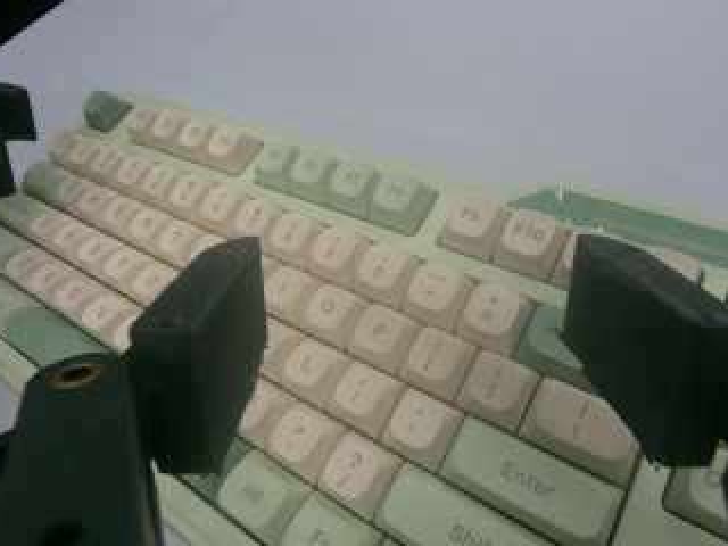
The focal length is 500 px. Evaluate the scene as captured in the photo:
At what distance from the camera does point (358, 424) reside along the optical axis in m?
0.138

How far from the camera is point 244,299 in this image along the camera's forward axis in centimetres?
8.8

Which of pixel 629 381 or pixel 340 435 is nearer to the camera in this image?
pixel 629 381

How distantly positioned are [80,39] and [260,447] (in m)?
0.393

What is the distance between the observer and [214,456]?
2.90 inches

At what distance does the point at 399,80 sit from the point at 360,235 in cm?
13.2

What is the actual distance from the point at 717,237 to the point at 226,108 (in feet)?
0.835

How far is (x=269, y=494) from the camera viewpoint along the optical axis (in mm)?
132

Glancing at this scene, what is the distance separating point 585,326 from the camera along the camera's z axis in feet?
0.300

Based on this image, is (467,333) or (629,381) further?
(467,333)

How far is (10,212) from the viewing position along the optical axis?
0.231 m

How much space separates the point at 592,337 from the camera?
8.9 cm

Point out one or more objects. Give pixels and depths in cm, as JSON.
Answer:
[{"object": "keyboard", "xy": [335, 185], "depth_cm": 17.8}]

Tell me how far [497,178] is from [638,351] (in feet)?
0.478

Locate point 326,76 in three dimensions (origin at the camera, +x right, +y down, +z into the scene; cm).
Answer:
(-2.1, -11.4, 28.6)

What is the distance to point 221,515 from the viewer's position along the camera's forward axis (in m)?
0.138

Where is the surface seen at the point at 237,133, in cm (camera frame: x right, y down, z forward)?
(-5.3, -5.9, 20.9)

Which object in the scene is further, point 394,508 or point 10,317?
point 10,317
